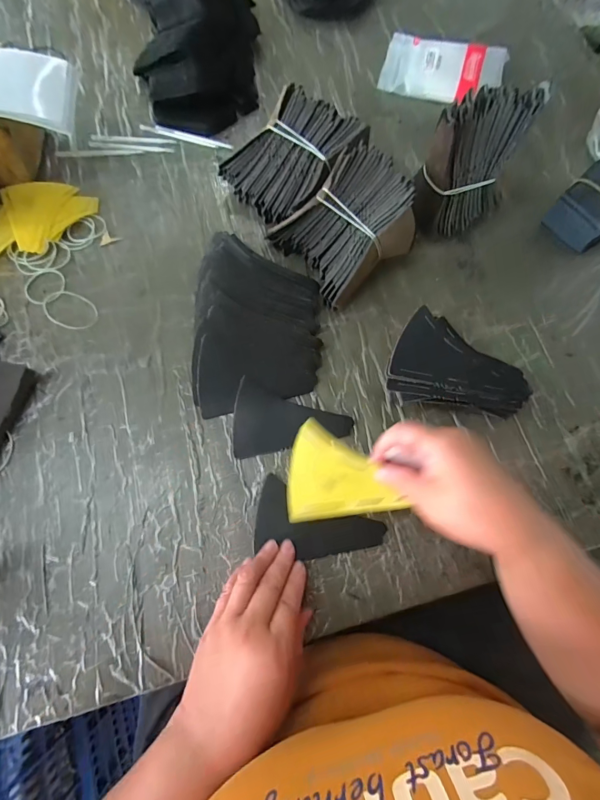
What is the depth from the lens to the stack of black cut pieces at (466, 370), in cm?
40.5
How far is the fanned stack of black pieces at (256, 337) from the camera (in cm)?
41.2
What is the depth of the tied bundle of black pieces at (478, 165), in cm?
43.3
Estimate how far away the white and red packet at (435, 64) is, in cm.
56.1
